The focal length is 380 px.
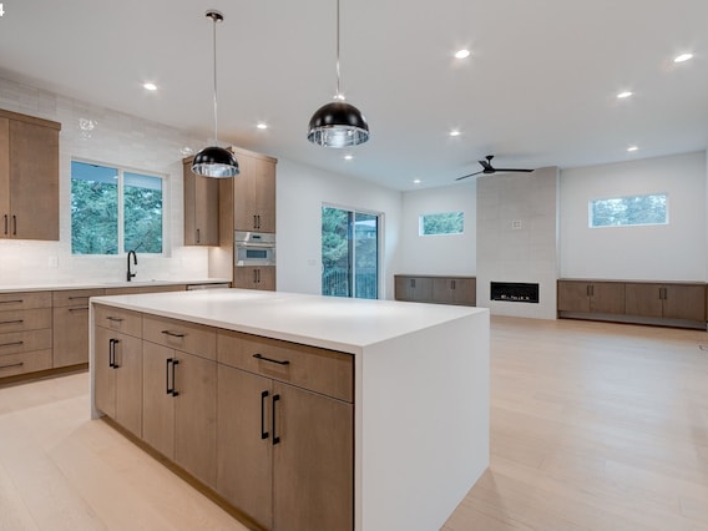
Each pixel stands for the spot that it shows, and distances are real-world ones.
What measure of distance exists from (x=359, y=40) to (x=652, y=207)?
6565 mm

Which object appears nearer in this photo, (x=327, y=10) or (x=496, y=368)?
(x=327, y=10)

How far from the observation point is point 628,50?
329cm

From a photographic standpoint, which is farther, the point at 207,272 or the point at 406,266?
the point at 406,266

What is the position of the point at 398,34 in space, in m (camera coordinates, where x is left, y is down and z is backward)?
(-0.35, -1.82, -3.03)

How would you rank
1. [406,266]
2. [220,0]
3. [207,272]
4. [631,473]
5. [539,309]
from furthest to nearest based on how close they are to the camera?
[406,266] → [539,309] → [207,272] → [220,0] → [631,473]

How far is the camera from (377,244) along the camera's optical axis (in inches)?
372

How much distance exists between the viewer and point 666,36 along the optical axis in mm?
3097

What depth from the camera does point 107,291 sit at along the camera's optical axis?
3999 mm

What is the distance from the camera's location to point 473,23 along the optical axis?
9.51 feet

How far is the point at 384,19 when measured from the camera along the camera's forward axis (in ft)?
9.34

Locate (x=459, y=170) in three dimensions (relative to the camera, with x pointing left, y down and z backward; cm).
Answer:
(-211, -192, -778)

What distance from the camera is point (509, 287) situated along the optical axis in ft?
26.6

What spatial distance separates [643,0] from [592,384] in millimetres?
3082

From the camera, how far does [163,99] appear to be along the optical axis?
4.20m

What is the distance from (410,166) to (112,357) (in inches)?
241

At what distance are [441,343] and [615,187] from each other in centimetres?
730

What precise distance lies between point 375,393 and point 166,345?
1365mm

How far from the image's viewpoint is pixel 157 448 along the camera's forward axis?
2.13m

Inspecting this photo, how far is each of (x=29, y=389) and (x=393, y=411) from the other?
3.76 m

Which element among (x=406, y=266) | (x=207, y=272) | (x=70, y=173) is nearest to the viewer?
(x=70, y=173)

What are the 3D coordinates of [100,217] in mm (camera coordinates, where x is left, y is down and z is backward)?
(3029, -574, -4526)

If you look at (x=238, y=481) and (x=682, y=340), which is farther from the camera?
(x=682, y=340)
